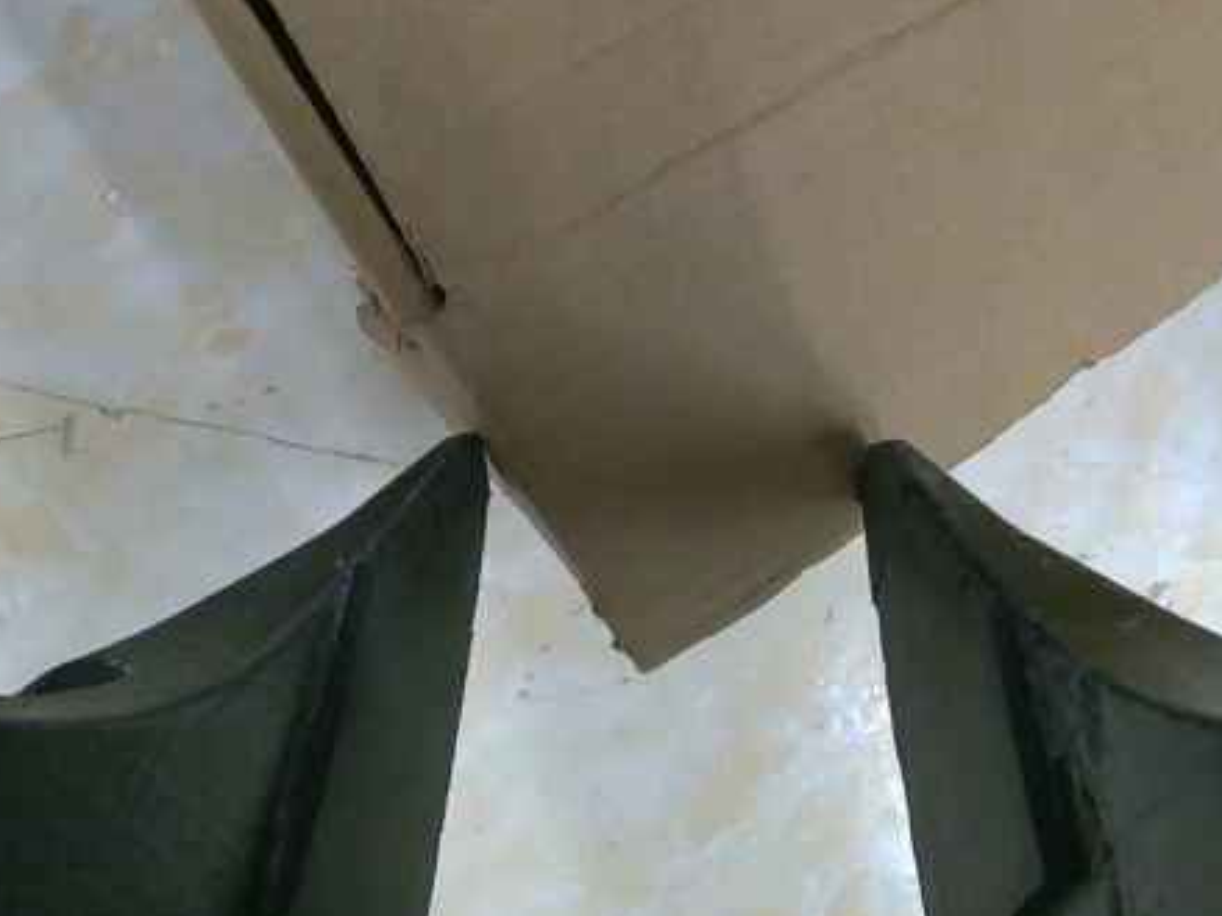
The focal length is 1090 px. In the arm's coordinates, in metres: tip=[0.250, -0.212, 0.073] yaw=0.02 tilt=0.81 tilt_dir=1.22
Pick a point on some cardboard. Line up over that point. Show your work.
Cardboard: pixel (800, 48)
Going straight down, the gripper lands at: (689, 470)
Gap right in the picture ≈ 0.011 m
Gap up in the picture ≈ 0.055 m
Picture right, in the arm's axes = (cos(yaw), sin(yaw)) = (cos(0.02), sin(0.02)) = (1.000, 0.020)
Picture up, in the arm's axes = (-sin(yaw), cos(yaw)) = (-0.020, 1.000)
Move = gap right × picture right + gap up × picture up = 0.011 × (1.000, 0.020) + 0.055 × (-0.020, 1.000) = (0.010, 0.055) m
Goal = tip + move = (0.250, -0.212) + (0.010, 0.055) = (0.260, -0.157) m
Distance to move = √(0.010² + 0.055²) = 0.056 m
Lined up before moving (within 0.02 m)? 0.056 ≥ 0.02, so no
